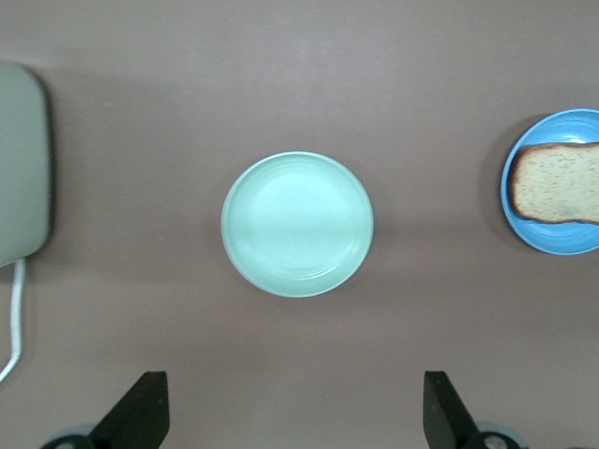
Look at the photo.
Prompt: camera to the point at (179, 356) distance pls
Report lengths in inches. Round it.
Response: Roughly 26 inches.

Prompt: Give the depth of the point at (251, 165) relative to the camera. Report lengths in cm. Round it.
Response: Around 59 centimeters.

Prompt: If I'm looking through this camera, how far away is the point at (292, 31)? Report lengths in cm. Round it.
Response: About 55 centimeters from the camera.

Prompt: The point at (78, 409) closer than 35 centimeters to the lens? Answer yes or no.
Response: No.

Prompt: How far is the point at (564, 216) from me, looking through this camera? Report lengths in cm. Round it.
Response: Depth: 56 centimeters.

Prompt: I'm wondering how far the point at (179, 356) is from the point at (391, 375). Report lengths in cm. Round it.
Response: The distance is about 32 centimeters.

